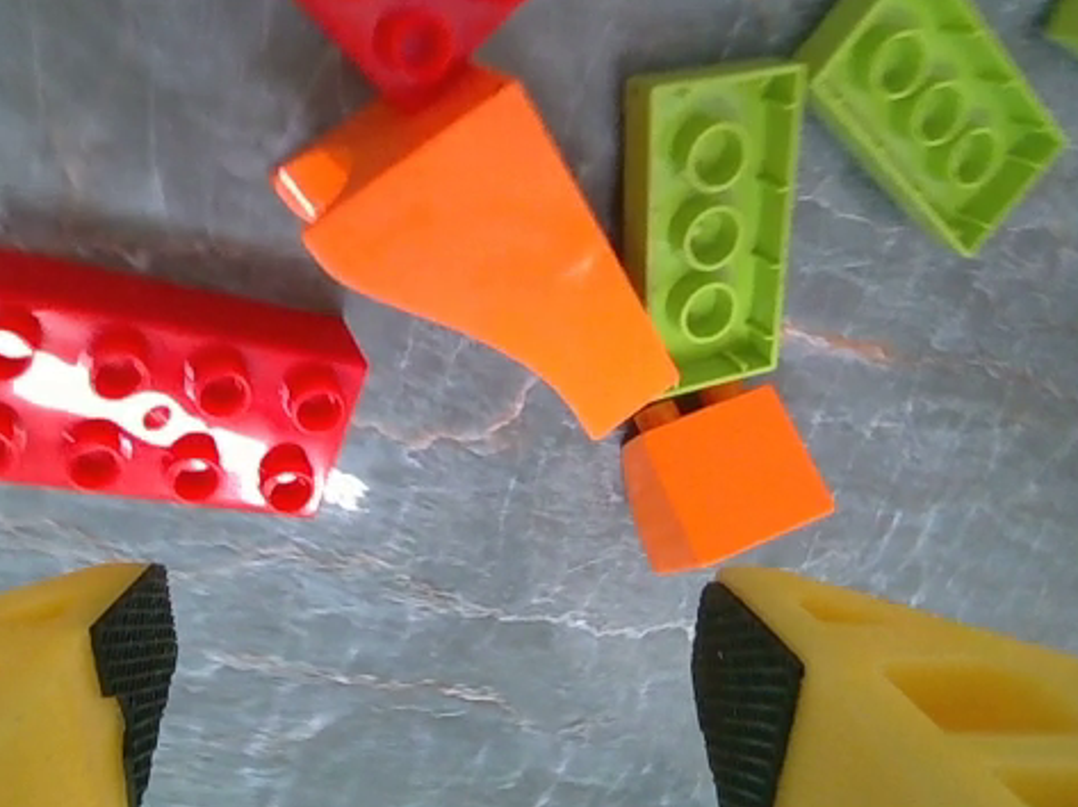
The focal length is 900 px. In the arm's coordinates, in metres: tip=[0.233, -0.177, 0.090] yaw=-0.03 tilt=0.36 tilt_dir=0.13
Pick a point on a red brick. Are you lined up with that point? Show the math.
Red brick: pixel (149, 384)
Going straight down, the gripper lands at: (305, 356)
Error right in the picture ≈ -0.024 m
Error up in the picture ≈ 0.001 m
Picture right, in the arm's axes = (cos(yaw), sin(yaw)) = (cos(-0.03), sin(-0.03)) = (1.000, -0.030)
Picture up, in the arm's axes = (-sin(yaw), cos(yaw)) = (0.030, 1.000)
Move = error right × picture right + error up × picture up = -0.024 × (1.000, -0.030) + 0.001 × (0.030, 1.000) = (-0.024, 0.002) m
Target = tip + move = (0.233, -0.177) + (-0.024, 0.002) = (0.209, -0.175) m
Length of the move = √((-0.024)² + 0.002²) = 0.024 m
Lined up (within 0.02 m)? 0.024 ≥ 0.02, so no
